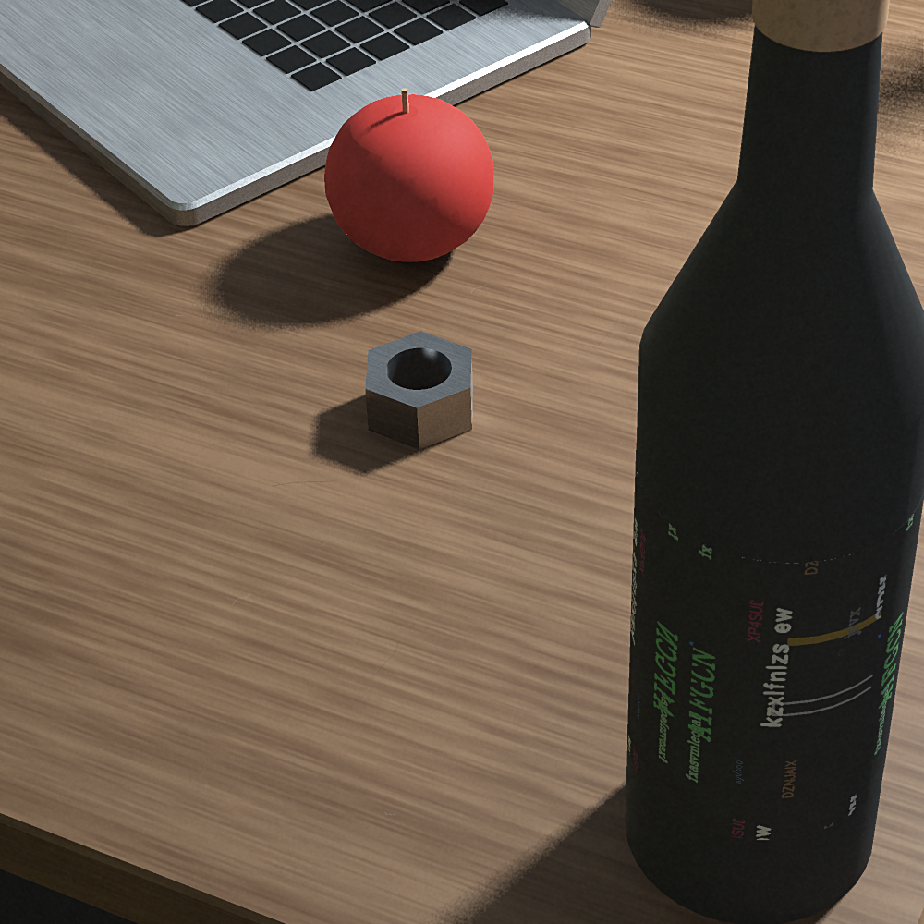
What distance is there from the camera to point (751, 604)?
0.577 m

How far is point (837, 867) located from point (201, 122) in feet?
1.526

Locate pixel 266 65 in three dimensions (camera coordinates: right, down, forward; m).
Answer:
(-0.087, -0.177, 1.003)

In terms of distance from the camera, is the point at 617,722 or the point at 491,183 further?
the point at 491,183

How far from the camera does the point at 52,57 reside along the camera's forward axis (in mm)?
1013

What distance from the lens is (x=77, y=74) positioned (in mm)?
1002

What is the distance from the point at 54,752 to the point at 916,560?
298mm

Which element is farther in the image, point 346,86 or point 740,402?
point 346,86

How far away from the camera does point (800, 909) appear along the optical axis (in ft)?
2.177

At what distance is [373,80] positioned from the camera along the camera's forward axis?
991mm

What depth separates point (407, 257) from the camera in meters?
0.892

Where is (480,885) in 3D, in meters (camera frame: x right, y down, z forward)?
(0.005, 0.128, 0.679)

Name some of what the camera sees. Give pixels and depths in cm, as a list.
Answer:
- nut (419, 390): 82.0 cm

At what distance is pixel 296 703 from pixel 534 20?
0.411 m

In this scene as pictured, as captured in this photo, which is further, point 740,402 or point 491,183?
point 491,183

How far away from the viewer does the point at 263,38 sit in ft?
3.340

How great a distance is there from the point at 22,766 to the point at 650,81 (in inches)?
17.76

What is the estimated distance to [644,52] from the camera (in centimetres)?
102.4
